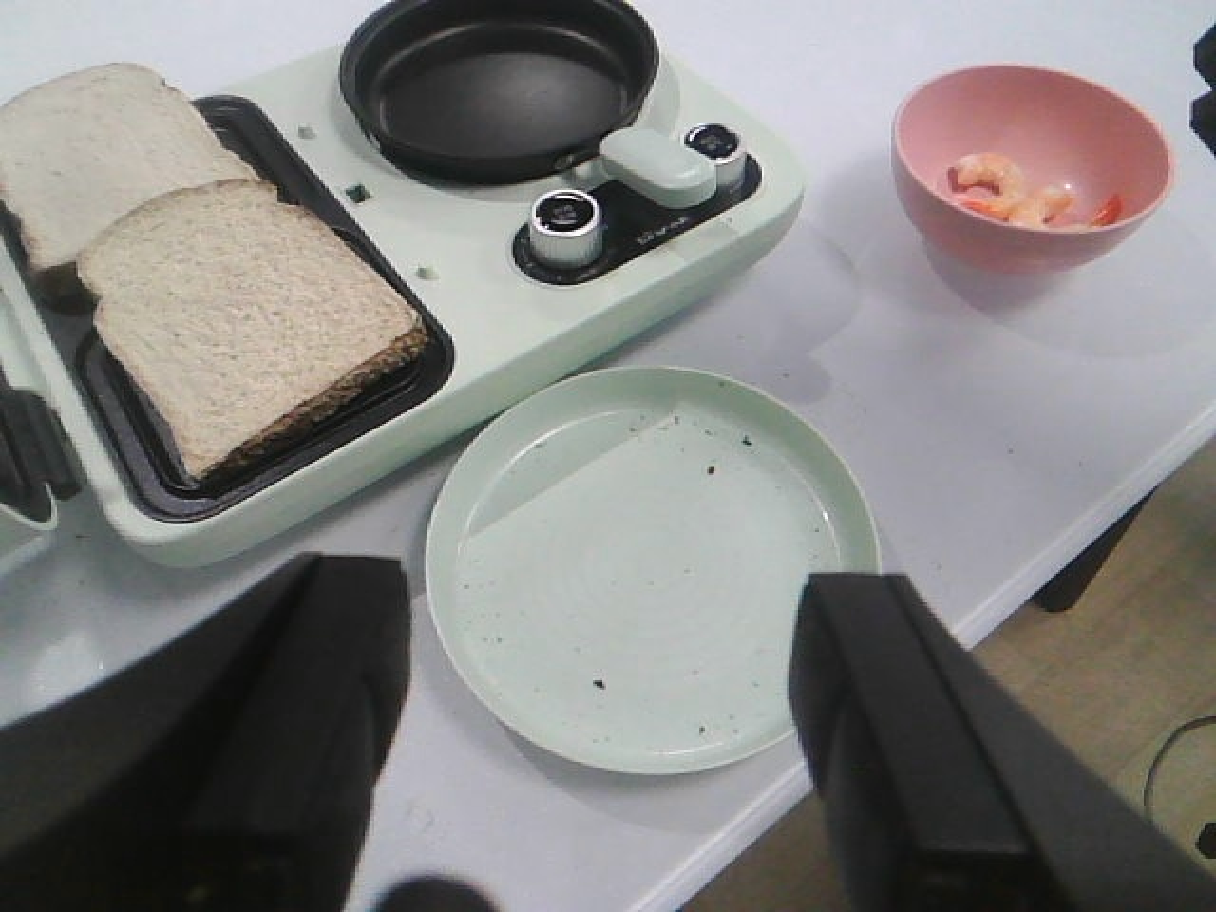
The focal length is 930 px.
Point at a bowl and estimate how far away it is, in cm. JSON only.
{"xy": [1074, 133], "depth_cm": 50.9}
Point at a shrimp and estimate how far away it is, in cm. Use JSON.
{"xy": [981, 170], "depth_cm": 52.1}
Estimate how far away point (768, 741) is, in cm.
33.6
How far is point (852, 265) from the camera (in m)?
0.51
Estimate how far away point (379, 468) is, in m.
0.39
